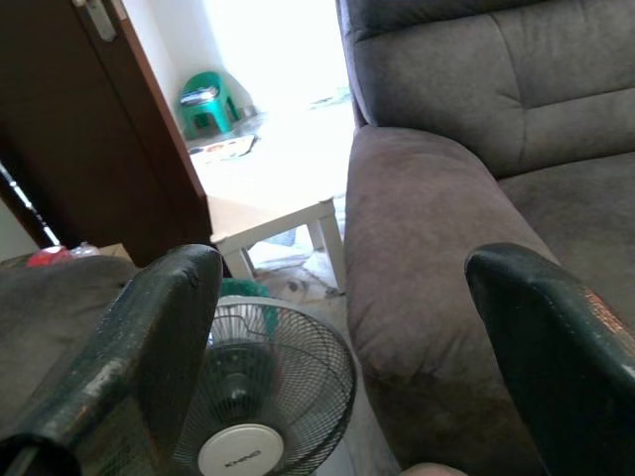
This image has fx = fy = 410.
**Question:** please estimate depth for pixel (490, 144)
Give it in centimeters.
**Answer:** The depth is 80.4 cm.

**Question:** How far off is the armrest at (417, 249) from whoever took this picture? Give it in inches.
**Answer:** 18.2 in from the camera.

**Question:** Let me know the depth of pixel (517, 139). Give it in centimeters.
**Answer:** It's about 80.0 cm away.

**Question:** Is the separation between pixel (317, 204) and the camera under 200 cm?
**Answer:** yes

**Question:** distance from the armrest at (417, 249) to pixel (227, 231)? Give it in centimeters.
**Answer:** Straight line: 70.0 cm.

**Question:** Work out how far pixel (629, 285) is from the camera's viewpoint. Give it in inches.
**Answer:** Roughly 20.2 in.

